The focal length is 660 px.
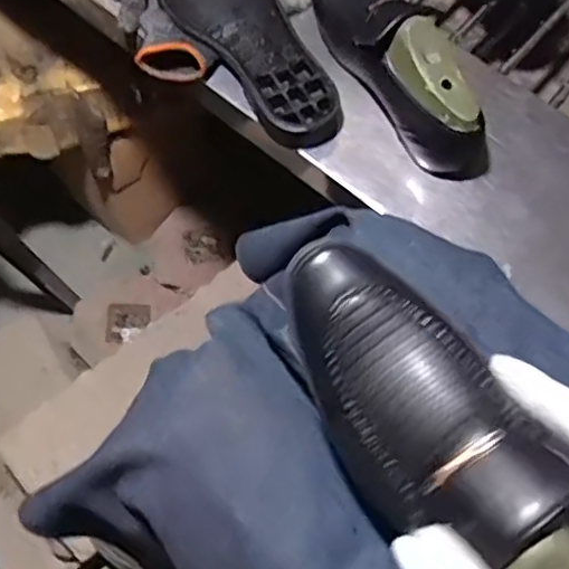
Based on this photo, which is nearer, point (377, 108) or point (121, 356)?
point (377, 108)

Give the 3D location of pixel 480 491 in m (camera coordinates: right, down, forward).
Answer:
(0.089, 0.094, 0.296)

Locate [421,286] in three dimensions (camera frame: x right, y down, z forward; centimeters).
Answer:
(9.2, 0.1, 43.3)

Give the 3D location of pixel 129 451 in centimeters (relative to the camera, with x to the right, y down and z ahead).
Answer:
(-9.5, 10.3, 40.9)

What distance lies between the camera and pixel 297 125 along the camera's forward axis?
0.59 m

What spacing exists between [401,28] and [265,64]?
141mm

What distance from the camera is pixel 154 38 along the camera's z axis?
642 millimetres

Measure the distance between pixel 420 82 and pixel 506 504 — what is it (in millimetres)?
387

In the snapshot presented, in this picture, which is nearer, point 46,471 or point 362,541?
point 362,541

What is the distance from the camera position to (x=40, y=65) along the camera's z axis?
0.99m

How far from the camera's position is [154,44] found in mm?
635

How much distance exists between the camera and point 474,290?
0.43 meters

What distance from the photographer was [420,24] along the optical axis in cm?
56.1

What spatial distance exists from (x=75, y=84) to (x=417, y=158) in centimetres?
60.9

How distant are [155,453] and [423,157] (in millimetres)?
362

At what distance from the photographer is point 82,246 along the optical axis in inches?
53.19

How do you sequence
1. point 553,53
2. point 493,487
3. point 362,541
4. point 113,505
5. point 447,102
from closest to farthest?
point 493,487, point 362,541, point 113,505, point 447,102, point 553,53

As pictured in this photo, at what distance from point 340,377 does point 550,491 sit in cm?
11.3

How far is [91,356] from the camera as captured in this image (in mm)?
1228

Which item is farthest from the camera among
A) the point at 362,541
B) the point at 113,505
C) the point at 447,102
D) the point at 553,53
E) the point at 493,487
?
the point at 553,53

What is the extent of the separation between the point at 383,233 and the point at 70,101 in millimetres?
696

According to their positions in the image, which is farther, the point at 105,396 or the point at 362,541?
the point at 105,396

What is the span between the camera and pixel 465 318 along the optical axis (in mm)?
427
